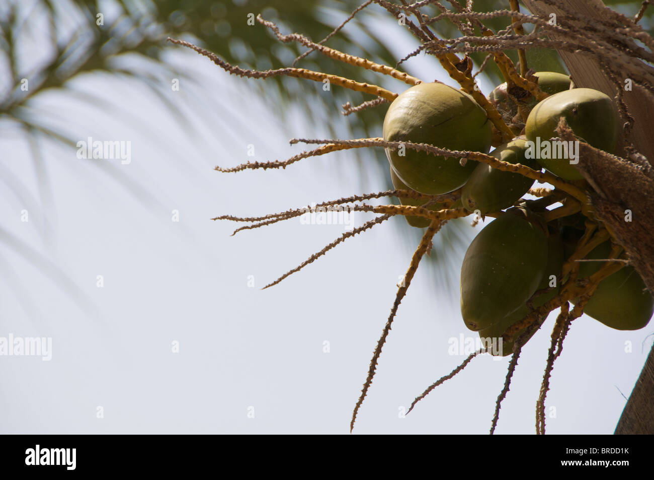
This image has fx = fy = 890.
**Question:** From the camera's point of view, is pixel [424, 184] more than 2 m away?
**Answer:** No

